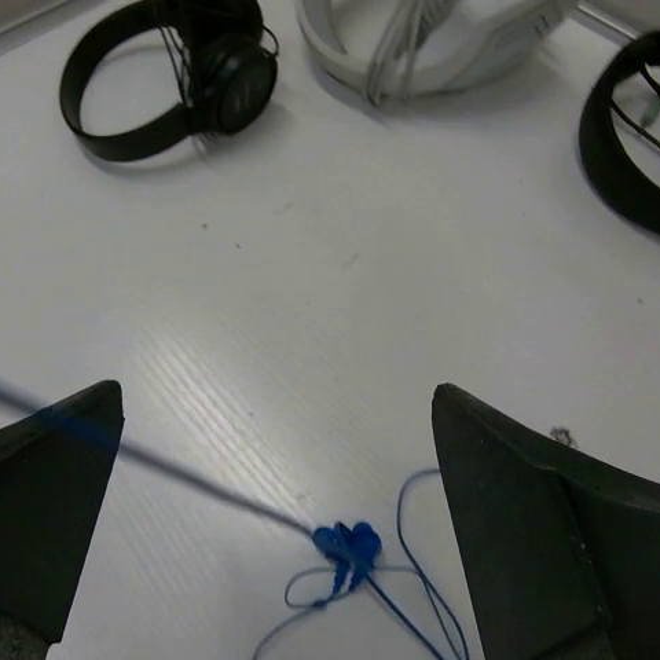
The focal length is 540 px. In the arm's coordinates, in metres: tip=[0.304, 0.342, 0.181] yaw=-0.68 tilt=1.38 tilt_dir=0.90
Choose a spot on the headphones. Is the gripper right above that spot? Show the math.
Headphones: at (226, 79)
Going straight down, the gripper lands at: (301, 507)
Error right in the image ≈ -0.048 m
Error up in the image ≈ 0.268 m
Image right, in the arm's axes = (cos(yaw), sin(yaw)) = (cos(-0.68), sin(-0.68)) = (0.778, -0.629)
Image up, in the arm's axes = (-sin(yaw), cos(yaw)) = (0.629, 0.778)
Move = error right * image right + error up * image up = -0.048 * (0.778, -0.629) + 0.268 * (0.629, 0.778) = (0.131, 0.239) m
New position = tip + move = (0.304, 0.342) + (0.131, 0.239) = (0.435, 0.581) m
Distance to move = sqrt(0.131^2 + 0.239^2) = 0.273 m
Lined up (within 0.02 m)? 0.273 >= 0.02, so no
